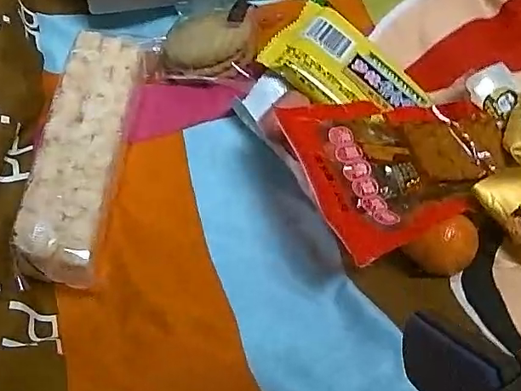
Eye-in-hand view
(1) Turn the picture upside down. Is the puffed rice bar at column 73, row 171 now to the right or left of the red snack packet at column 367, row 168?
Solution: right
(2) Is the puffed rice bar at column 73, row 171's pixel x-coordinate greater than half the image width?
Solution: no
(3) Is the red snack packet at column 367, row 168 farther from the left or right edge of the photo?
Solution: left
